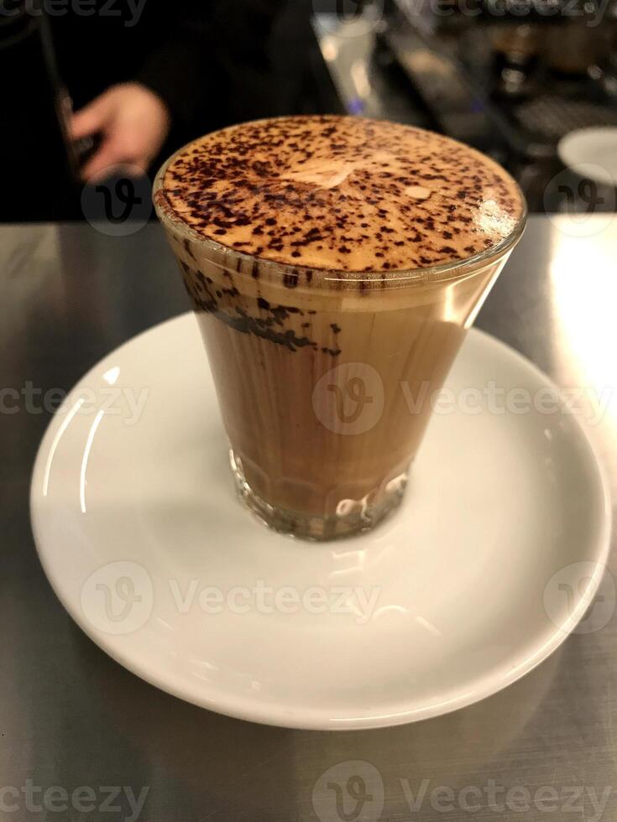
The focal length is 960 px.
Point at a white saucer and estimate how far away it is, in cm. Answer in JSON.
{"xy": [417, 566], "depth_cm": 25.7}
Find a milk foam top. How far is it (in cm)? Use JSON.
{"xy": [341, 194], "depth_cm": 22.5}
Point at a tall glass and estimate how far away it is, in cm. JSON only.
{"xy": [326, 372], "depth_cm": 22.5}
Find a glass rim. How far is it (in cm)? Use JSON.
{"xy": [333, 273], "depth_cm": 19.7}
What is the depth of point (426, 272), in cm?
20.0
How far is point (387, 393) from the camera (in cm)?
23.6
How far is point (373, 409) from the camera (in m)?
0.24
